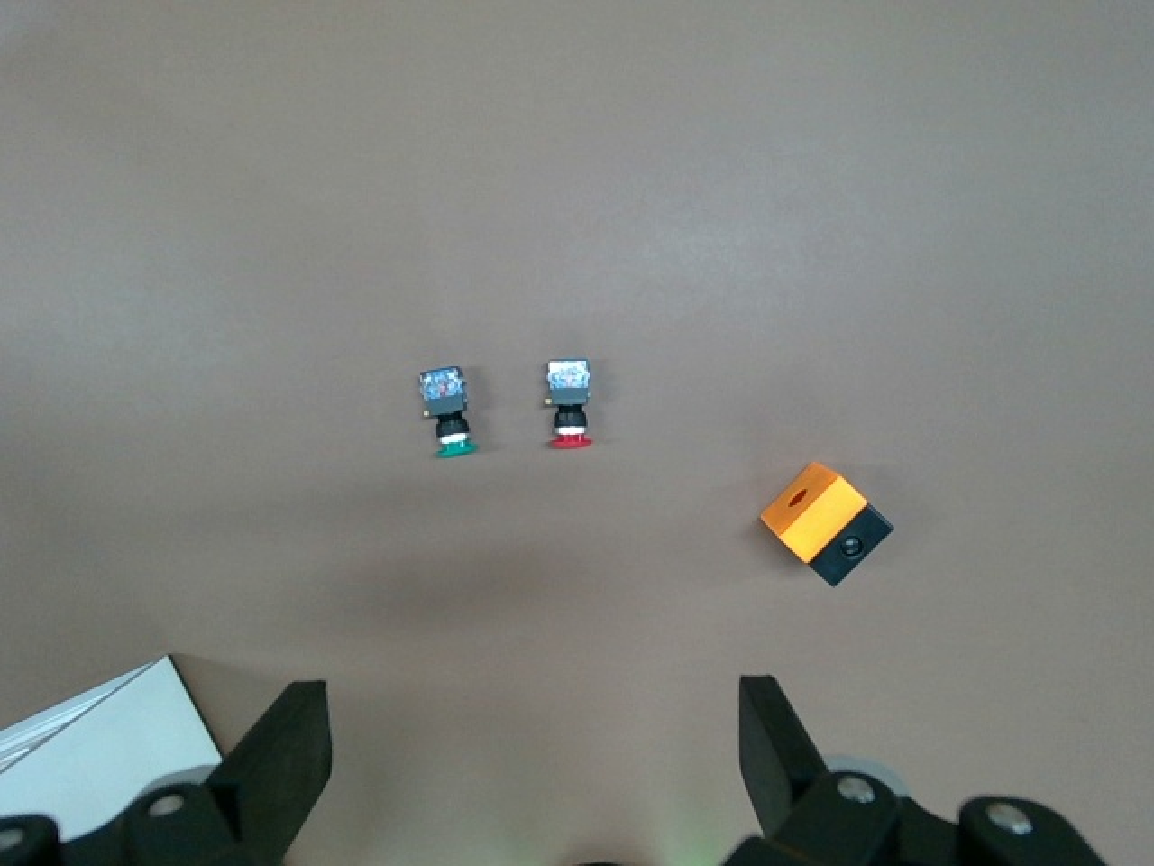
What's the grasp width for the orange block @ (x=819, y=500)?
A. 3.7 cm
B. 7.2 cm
B.
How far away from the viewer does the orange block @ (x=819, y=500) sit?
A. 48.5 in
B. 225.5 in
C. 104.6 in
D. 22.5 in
D.
